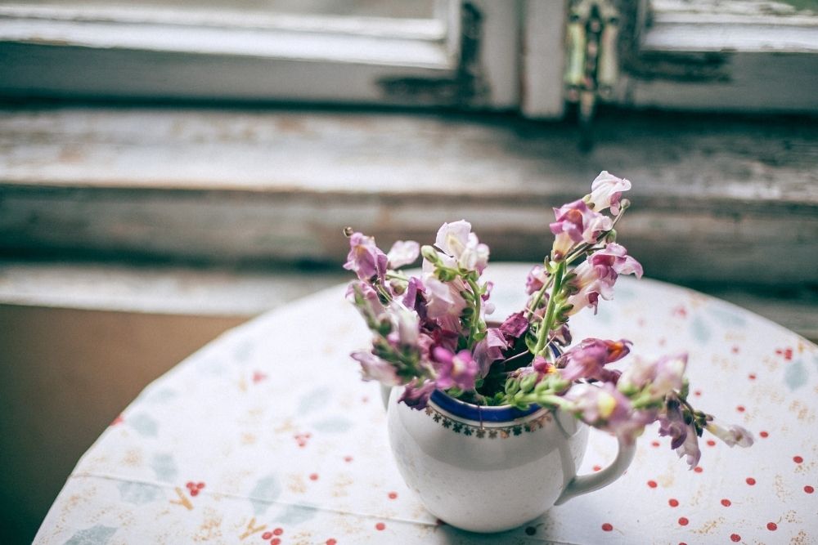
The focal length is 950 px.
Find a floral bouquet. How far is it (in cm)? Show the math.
Pixel: (527, 338)
Edges: (347, 266), (749, 433)
Size in the image = √((749 - 347)² + (433 - 266)²) = 435 px
True size ≈ 22.2 cm
Distance from the camera = focal length · true size / size in the image = 950 · 22.2 / 435 = 48.5 cm
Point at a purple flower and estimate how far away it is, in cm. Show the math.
Pixel: (609, 410)
Edges: (568, 390), (644, 427)
Size in the image = √((644 - 568)² + (427 - 390)²) = 85 px
True size ≈ 3.7 cm
Distance from the camera = focal length · true size / size in the image = 950 · 3.7 / 85 = 41.4 cm
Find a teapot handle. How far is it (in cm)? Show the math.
Pixel: (600, 475)
Edges: (555, 504), (635, 448)
Size in the image = √((635 - 555)² + (504 - 448)²) = 98 px
True size ≈ 5.2 cm
Distance from the camera = focal length · true size / size in the image = 950 · 5.2 / 98 = 50.4 cm
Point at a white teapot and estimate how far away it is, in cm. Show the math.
Pixel: (491, 459)
Edges: (393, 447), (618, 476)
Size in the image = √((618 - 393)² + (476 - 447)²) = 227 px
True size ≈ 12.0 cm
Distance from the camera = focal length · true size / size in the image = 950 · 12.0 / 227 = 50.2 cm
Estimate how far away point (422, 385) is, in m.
0.473
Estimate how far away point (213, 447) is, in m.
0.625
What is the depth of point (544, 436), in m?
0.496
